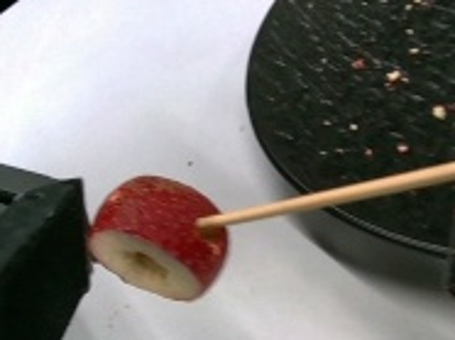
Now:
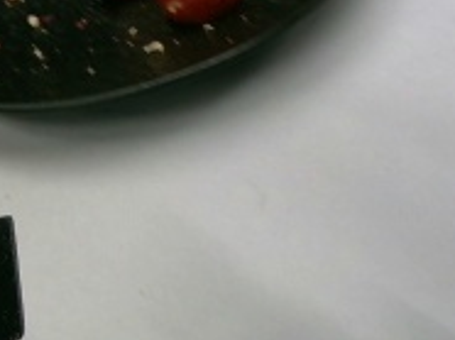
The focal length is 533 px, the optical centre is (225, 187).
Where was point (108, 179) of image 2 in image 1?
out of view
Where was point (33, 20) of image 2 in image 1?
[438, 111]
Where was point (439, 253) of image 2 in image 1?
out of view
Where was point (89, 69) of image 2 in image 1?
out of view
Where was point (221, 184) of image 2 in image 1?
out of view
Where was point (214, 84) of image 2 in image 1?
out of view
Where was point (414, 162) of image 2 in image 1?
out of view
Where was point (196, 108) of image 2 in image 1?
out of view
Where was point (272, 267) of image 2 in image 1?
out of view
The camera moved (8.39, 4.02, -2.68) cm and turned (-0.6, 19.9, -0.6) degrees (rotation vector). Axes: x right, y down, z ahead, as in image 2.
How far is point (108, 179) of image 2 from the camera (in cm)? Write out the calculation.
In image 1: out of view, so can't triangulate
Estimated depth ≈ 17.0 cm
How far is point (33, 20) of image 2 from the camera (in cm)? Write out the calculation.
In image 1: (438, 111)
Lens distortion: small
Without the rotation = (438, 111) rotated by (0.6, -19.9, 0.6) degrees = (243, 112)
Parallax in x = 243 − 33 = 210 px
Pixels from centre = 243 − 225 = 18 px
Depth = (focal length × move right − pixels from centre × move ahead) / parallax = (533 × 8.39 − 18 × (-2.68)) / 210 = (4471.87 − (-48.24)) / 210 = 4520.11 / 210 = 21.5 cm
